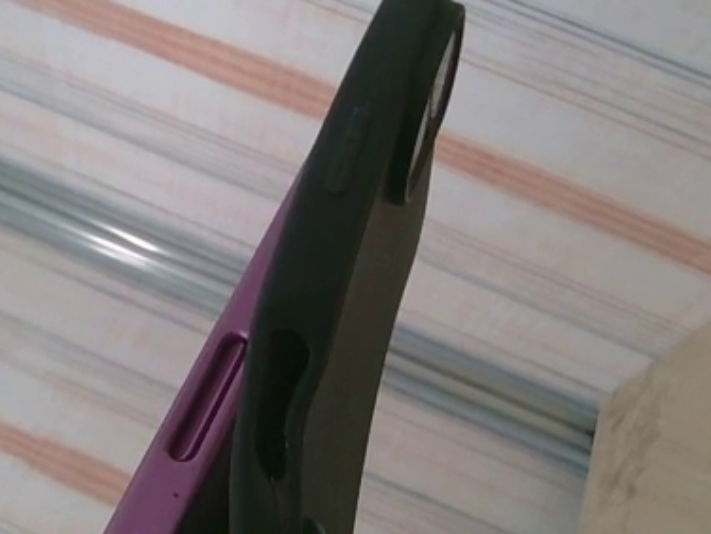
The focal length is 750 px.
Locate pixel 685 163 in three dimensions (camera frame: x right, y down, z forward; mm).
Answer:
(228, -71, 552)

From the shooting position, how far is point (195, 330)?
811mm

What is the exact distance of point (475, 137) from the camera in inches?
23.31

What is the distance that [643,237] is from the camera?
24.28 inches

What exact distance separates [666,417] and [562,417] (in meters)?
0.174

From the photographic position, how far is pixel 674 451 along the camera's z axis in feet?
2.053

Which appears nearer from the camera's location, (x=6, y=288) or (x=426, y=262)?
(x=426, y=262)

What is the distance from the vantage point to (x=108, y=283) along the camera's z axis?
0.819 meters

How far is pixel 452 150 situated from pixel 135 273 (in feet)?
1.340

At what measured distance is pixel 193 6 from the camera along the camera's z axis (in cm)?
57.3

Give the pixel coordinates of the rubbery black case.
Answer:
(375, 218)

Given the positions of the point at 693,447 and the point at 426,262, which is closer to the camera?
the point at 693,447

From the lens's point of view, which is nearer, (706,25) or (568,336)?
(706,25)

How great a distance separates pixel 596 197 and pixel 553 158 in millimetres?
50

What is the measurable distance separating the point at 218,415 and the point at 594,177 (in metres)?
0.535

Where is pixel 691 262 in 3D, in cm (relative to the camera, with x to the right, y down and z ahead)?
(26.2, -0.3, 62.1)

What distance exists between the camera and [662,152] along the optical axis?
550 millimetres

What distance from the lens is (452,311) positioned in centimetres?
77.6
